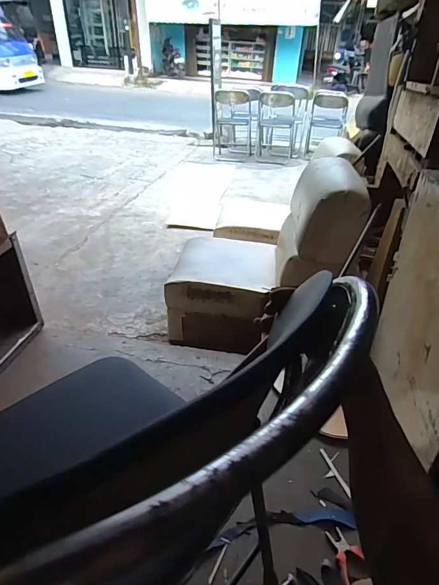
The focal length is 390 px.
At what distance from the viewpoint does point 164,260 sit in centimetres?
226.3

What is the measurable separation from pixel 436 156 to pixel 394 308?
0.549 meters

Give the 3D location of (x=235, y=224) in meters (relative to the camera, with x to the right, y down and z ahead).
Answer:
(0.085, -0.348, 2.052)

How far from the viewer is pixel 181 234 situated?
2.615 meters

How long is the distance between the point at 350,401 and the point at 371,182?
1.563m

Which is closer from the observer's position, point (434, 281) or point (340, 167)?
point (434, 281)

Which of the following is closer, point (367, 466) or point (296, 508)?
point (367, 466)

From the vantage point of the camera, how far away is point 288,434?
18.5cm

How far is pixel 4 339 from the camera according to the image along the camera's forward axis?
132.4 cm

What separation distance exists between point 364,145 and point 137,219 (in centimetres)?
157.0

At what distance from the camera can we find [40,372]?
1314 millimetres

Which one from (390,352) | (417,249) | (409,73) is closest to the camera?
(417,249)

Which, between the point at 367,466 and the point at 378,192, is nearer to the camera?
the point at 367,466

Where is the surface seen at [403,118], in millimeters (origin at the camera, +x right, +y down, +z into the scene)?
(667, -626, 1437)

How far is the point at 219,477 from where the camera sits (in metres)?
0.164

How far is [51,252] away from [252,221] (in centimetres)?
117.7

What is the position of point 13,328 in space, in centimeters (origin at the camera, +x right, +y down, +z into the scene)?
(-70.5, 12.8, 134.9)

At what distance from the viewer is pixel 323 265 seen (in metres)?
1.360

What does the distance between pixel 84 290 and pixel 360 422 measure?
5.714ft

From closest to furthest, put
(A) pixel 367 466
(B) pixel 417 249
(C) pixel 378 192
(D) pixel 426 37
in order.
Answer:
(A) pixel 367 466, (B) pixel 417 249, (D) pixel 426 37, (C) pixel 378 192

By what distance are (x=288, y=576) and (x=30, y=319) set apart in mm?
1149

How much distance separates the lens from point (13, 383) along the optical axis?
49.71 inches

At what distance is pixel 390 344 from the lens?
1019 millimetres
